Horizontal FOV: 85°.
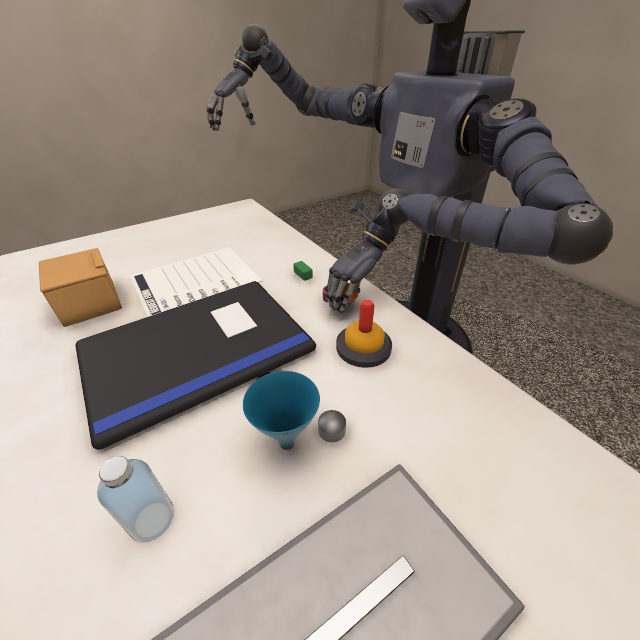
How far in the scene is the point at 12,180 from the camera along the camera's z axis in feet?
6.731

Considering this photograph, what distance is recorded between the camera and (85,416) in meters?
0.582

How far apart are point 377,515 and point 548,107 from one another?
8.116 feet

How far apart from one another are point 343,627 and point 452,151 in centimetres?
91.4

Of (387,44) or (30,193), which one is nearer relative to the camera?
(30,193)

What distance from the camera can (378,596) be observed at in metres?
0.381

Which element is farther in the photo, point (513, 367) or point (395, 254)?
point (395, 254)

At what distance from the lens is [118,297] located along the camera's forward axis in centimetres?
83.6

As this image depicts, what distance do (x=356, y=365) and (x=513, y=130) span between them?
0.547m

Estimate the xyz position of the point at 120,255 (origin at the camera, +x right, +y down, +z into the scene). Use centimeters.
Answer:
(-57.4, -18.6, 101.0)

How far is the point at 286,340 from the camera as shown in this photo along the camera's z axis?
680mm

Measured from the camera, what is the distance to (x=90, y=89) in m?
2.030

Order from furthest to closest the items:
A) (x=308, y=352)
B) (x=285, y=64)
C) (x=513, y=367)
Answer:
(x=513, y=367) > (x=285, y=64) > (x=308, y=352)

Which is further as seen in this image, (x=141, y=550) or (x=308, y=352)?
(x=308, y=352)

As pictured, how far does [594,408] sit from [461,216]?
135.6cm

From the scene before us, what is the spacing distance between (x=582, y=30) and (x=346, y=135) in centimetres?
173.0

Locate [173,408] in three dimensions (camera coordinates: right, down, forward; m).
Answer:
(-0.237, 0.143, 0.567)

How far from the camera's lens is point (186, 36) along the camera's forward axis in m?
2.142

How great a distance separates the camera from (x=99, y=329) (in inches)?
29.72

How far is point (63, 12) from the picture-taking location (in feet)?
5.970

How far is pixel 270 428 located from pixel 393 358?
0.926ft

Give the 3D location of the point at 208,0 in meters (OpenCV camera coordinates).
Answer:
(-0.671, -1.922, 2.111)

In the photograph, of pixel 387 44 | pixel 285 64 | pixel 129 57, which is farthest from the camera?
pixel 387 44
